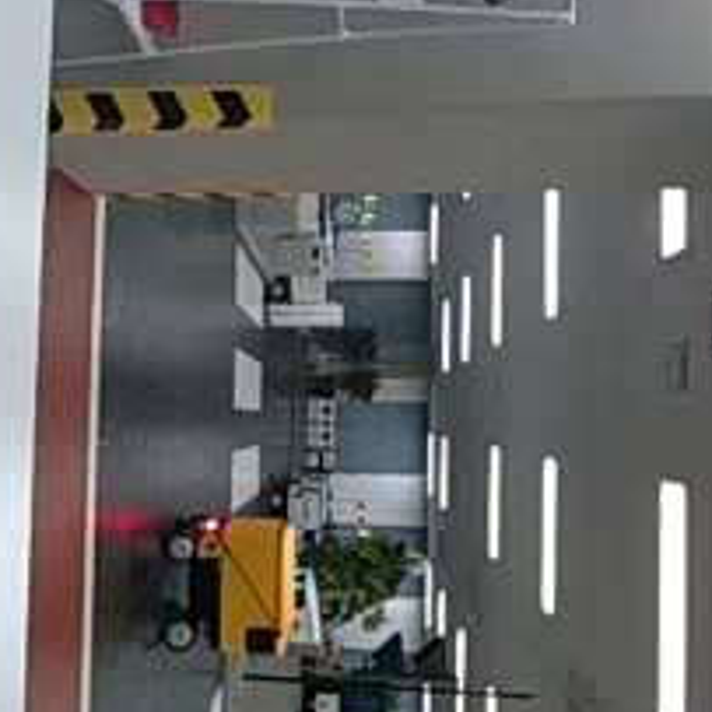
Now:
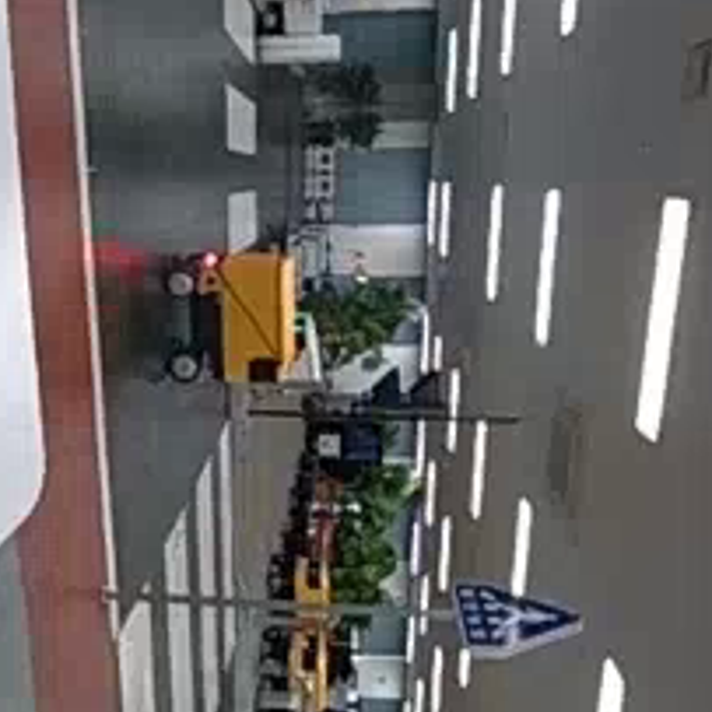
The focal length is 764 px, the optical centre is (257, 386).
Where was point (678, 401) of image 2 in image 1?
[699, 697]
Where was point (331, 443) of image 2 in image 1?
[329, 704]
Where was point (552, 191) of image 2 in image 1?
[549, 458]
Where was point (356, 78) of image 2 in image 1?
[356, 339]
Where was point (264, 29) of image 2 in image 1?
[273, 298]
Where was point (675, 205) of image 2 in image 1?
[671, 489]
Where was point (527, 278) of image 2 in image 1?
[530, 545]
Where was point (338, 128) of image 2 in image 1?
[340, 381]
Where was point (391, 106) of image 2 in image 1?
[389, 364]
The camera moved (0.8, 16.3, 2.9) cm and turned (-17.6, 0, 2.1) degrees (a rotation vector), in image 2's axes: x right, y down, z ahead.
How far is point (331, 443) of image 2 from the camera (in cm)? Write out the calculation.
Same point in image 1: (329, 704)
Lens distortion: small
With the camera's turn undone = (329, 704) rotated by (17.6, 0, -2.1) degrees = (330, 450)
Parallax in y = 450 - 443 = 7 px, too small to triangulate
Depth: about 1424.8 cm
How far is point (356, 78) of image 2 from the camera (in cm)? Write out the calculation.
Same point in image 1: (356, 339)
Lens distortion: small
With the camera's turn undone = (356, 339) rotated by (17.6, 0, -2.1) degrees = (357, 87)
Parallax in y = 87 - 78 = 9 px, too small to triangulate
Depth: about 1315.5 cm
